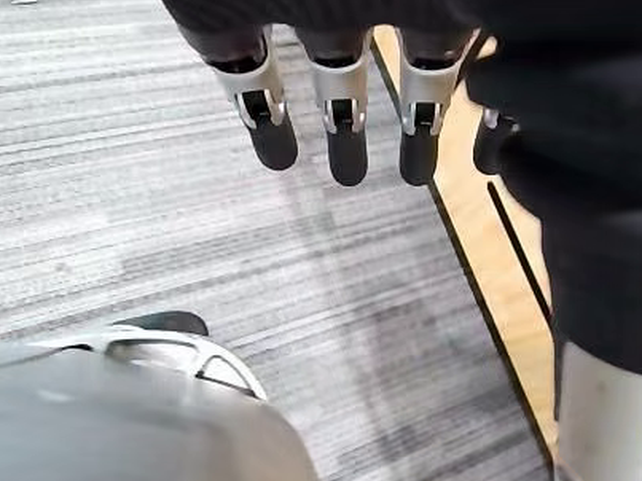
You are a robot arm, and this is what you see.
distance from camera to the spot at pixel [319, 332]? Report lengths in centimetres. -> 59.4
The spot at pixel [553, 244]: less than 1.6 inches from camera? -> no
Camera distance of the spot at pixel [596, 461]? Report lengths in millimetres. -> 67
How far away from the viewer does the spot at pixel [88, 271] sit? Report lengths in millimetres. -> 594
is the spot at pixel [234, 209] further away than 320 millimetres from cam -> yes
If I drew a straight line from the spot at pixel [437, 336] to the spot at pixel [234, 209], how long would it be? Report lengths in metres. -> 0.306
